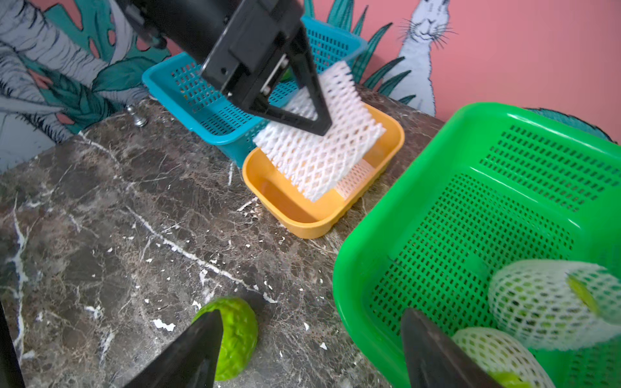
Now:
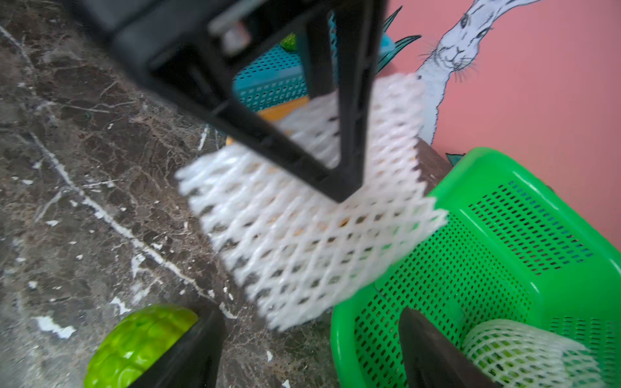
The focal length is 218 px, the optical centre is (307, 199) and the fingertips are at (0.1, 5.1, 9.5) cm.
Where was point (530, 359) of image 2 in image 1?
[539, 287]
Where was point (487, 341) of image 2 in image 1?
[501, 283]
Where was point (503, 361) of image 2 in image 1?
[516, 297]
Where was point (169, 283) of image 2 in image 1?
[226, 285]
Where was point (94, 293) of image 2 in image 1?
[181, 300]
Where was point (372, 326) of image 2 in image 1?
[391, 291]
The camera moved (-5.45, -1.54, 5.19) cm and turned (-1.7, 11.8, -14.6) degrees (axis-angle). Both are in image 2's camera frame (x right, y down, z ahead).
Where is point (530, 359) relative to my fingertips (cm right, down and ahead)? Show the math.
Same point in image 1: (539, 287)
Lens distortion: small
Without the rotation = (539, 287) rotated by (1.7, -11.8, 14.6) degrees = (436, 308)
Disparity in x = 436 - 530 = -94 px
Pixels from centre = 436 - 307 = 129 px
Depth = (focal length × move right - pixels from centre × move ahead) / disparity = (218 × (-5.45) - 129 × 5.19) / (-94) = (-1188.1 - 669.51) / (-94) = -1857.61 / (-94) = 19.8 cm
Right of the camera ≈ 20.4 cm
Down from the camera ≈ 13.6 cm
From the fingertips = (right, down, depth) - fingertips = (20.4, 13.6, 19.8) - (0.1, 5.1, 9.5) = (20.3, 8.5, 10.3) cm
Would closing now pinch that exact spot? no
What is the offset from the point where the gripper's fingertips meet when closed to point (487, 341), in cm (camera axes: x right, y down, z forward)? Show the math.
Same point in image 1: (501, 283)
Lens distortion: small
Without the rotation = (501, 283) rotated by (1.7, -11.8, 14.6) degrees = (409, 300)
Disparity in x = 409 - 487 = -78 px
Pixels from centre = 409 - 307 = 102 px
Depth = (focal length × move right - pixels from centre × move ahead) / disparity = (218 × (-5.45) - 102 × 5.19) / (-78) = (-1188.1 - 529.38) / (-78) = -1717.48 / (-78) = 22.0 cm
Right of the camera ≈ 18.2 cm
Down from the camera ≈ 13.4 cm
From the fingertips = (right, down, depth) - fingertips = (18.2, 13.4, 22.0) - (0.1, 5.1, 9.5) = (18.1, 8.3, 12.5) cm
Would closing now pinch that exact spot? no
